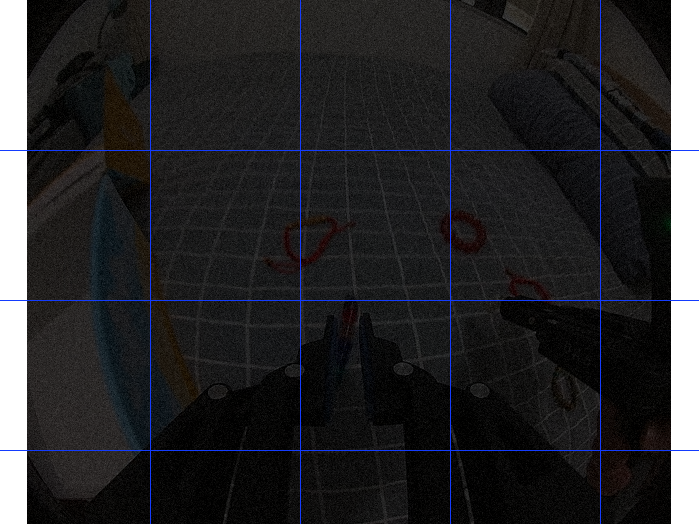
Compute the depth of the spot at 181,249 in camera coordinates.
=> 0.229 m
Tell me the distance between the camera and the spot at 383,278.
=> 0.240 m
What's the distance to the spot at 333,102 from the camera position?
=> 0.515 m
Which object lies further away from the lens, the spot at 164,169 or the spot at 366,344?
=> the spot at 164,169
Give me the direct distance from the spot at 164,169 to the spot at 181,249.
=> 0.221 m
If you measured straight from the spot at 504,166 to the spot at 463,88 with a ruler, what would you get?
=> 0.524 m
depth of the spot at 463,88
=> 0.703 m
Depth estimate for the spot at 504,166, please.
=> 0.462 m
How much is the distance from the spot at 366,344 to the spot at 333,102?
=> 0.603 m
